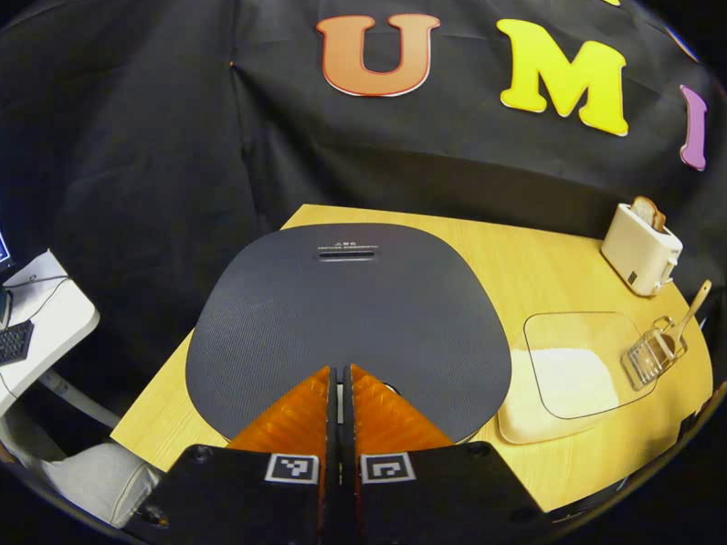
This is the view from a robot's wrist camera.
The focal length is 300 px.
Operator: What's the camera depth reading for the dark-lidded rice cooker @ [346, 316]?
[A] 16.6 cm
[B] 36.5 cm
Robot: [A] 16.6 cm
Operator: Camera-to-pixel [312, 398] range?
[A] 6.1 cm
[B] 18.7 cm
[C] 10.7 cm
[D] 32.6 cm
Robot: [C] 10.7 cm
Operator: How long would a straight line from the dark-lidded rice cooker @ [346, 316] to pixel [382, 449] be?
[A] 4.6 cm
[B] 2.1 cm
[C] 1.0 cm
[D] 9.8 cm
Robot: [D] 9.8 cm
Operator: distance from pixel [453, 392] to the light wooden worktop @ [547, 261]?
[A] 56.6 cm
[B] 102.8 cm
Robot: [A] 56.6 cm
Operator: Find which of pixel [382, 449] and the light wooden worktop @ [547, 261] lies farther from the camera.
[A] the light wooden worktop @ [547, 261]
[B] pixel [382, 449]
Robot: [A] the light wooden worktop @ [547, 261]
Operator: what is distance between pixel [570, 136] and pixel [540, 275]
[A] 36.3 cm
[B] 25.3 cm
[C] 52.0 cm
Robot: [A] 36.3 cm
Operator: What's the camera depth reading for pixel [570, 136]?
[A] 23.1 cm
[B] 45.7 cm
[C] 32.5 cm
Robot: [B] 45.7 cm
Operator: How far is pixel [568, 250] to pixel [312, 398]?
[A] 105.3 cm
[B] 71.4 cm
Robot: [B] 71.4 cm
